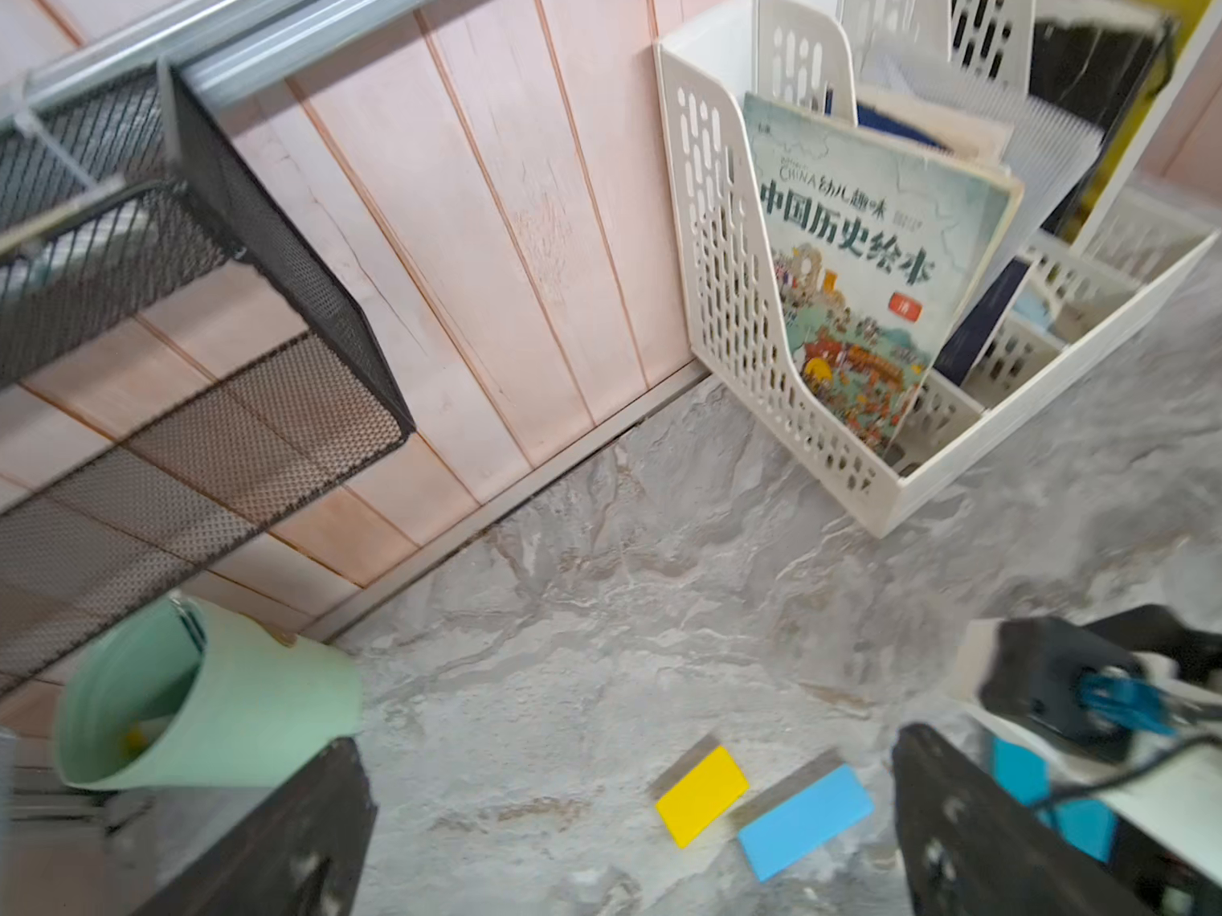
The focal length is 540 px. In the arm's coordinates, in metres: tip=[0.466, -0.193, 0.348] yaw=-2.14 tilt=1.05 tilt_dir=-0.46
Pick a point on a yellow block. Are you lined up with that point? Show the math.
Yellow block: at (711, 787)
Going straight down, the gripper lands at: (725, 796)
Error right in the image: about -0.010 m
Error up in the image: about 0.006 m
Image right, in the arm's axes = (cos(yaw), sin(yaw)) = (cos(-2.14), sin(-2.14)) = (-0.539, -0.842)
Image up, in the arm's axes = (-sin(yaw), cos(yaw)) = (0.842, -0.539)
Move = error right * image right + error up * image up = -0.010 * (-0.539, -0.842) + 0.006 * (0.842, -0.539) = (0.010, 0.005) m
New position = tip + move = (0.466, -0.193) + (0.010, 0.005) = (0.476, -0.188) m
Length of the move = sqrt(0.010^2 + 0.005^2) = 0.011 m
Lined up (within 0.02 m)? 0.011 < 0.02, so yes
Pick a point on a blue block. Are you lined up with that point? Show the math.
Blue block: at (834, 800)
Going straight down, the gripper lands at: (725, 796)
Error right in the image: about 0.070 m
Error up in the image: about -0.003 m
Image right, in the arm's axes = (cos(yaw), sin(yaw)) = (cos(-2.14), sin(-2.14)) = (-0.539, -0.842)
Image up, in the arm's axes = (-sin(yaw), cos(yaw)) = (0.842, -0.539)
Move = error right * image right + error up * image up = 0.070 * (-0.539, -0.842) + (-0.003) * (0.842, -0.539) = (-0.040, -0.057) m
New position = tip + move = (0.466, -0.193) + (-0.040, -0.057) = (0.426, -0.250) m
Length of the move = sqrt((-0.040)^2 + (-0.057)^2) = 0.070 m
Lined up (within 0.02 m)? 0.070 >= 0.02, so no
